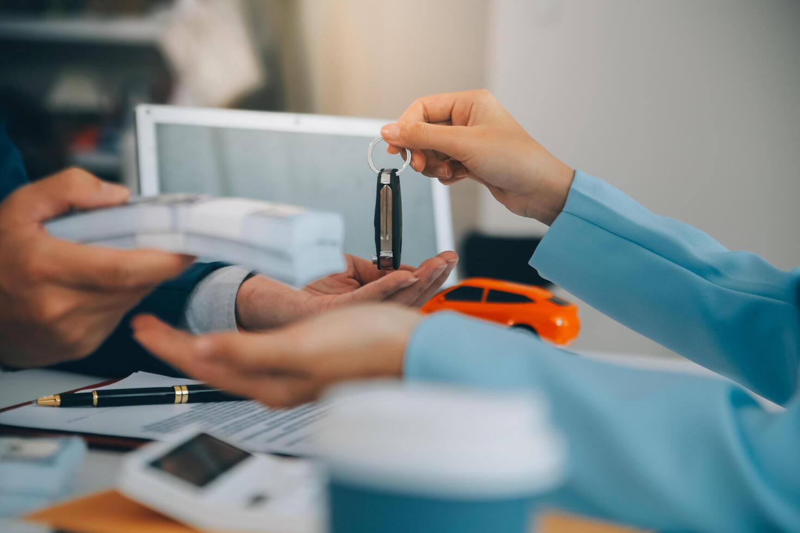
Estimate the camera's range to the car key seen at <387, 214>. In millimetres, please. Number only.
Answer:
598
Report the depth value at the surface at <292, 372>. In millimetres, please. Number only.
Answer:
378
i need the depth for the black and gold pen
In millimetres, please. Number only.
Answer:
566
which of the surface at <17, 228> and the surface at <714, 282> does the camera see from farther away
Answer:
surface at <714, 282>
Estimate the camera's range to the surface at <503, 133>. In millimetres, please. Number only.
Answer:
665
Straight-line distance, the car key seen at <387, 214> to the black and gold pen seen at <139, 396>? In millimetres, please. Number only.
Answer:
222
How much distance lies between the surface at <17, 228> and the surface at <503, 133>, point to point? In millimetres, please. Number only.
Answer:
380
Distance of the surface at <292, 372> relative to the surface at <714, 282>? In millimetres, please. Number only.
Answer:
391
